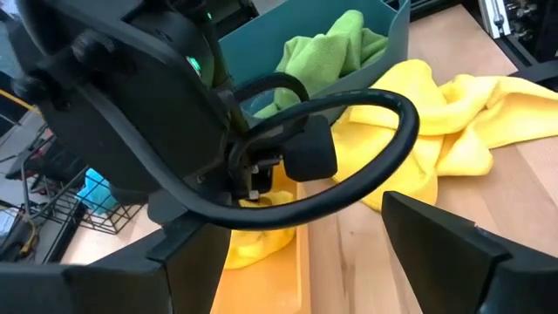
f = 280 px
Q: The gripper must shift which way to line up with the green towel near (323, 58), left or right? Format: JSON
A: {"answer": "right"}
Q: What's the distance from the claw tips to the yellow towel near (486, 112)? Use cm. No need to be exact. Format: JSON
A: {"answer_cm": 28}
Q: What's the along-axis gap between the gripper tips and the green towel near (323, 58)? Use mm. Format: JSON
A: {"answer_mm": 252}
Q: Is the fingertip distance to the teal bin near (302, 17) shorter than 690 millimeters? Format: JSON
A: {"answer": true}
